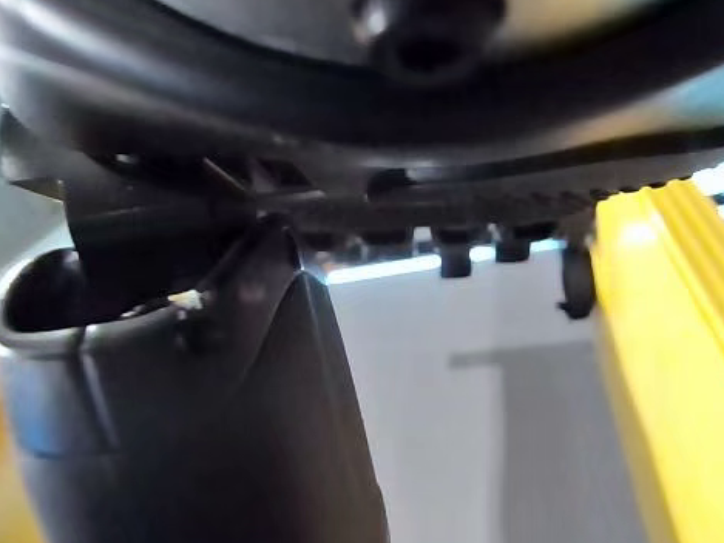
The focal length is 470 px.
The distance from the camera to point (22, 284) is 6.4 cm.
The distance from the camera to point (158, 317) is 4.9 cm.
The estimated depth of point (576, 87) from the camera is 5.6 cm.
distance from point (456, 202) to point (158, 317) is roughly 4.9 cm
